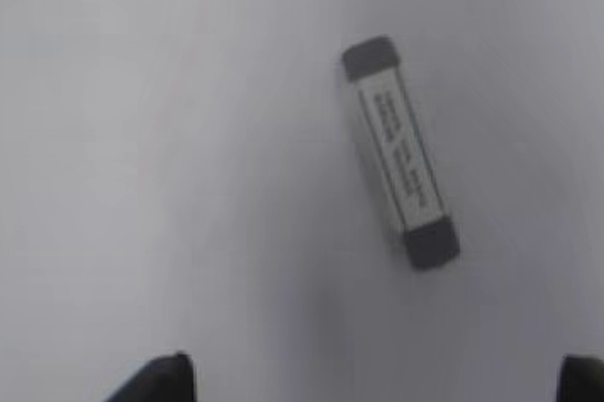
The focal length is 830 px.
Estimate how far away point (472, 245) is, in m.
0.25
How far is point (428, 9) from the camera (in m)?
0.24
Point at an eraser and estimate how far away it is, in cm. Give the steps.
Pixel: (416, 211)
Endpoints: (364, 43), (435, 266)
Apparent size = √((435 - 364)² + (266 - 43)²) = 234 px
True size ≈ 6.6 cm
Depth = focal length · true size / apparent size = 830 · 6.6 / 234 = 23.4 cm
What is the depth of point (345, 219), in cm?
24.4
